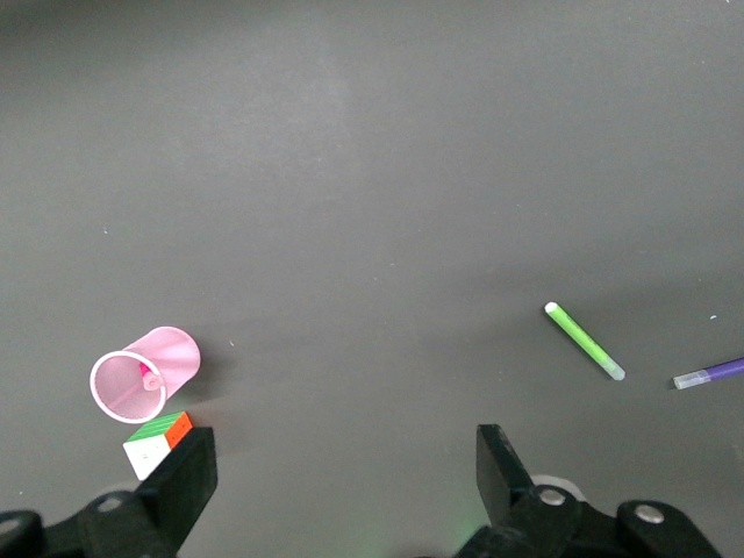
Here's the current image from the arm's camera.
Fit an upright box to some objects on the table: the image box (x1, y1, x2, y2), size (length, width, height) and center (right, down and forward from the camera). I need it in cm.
1. pink plastic cup: [90, 327, 200, 423], [9.4, 8.8, 11.4], [-27.5, 11.7, 55.1] cm

